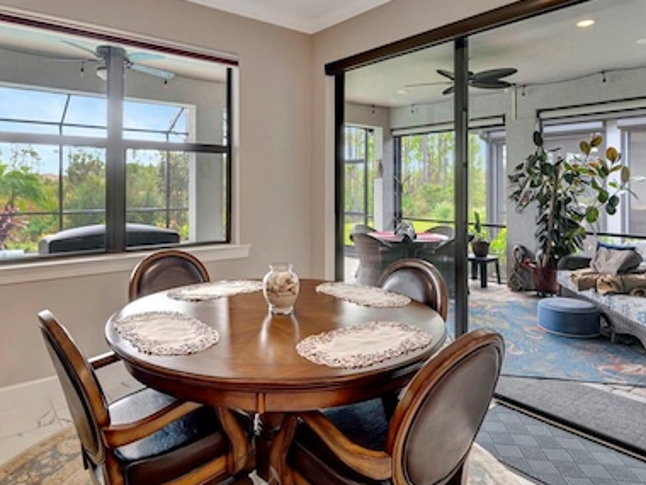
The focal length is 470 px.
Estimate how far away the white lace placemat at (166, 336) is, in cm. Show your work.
Opposite edges: (116, 333), (219, 334)
Real span ~ 36.0 cm
Apparent span = sqrt((219 - 116)**2 + (334 - 333)**2) = 103 px
Depth = focal length * real span / apparent span = 470 * 36.0 / 103 = 164.3 cm
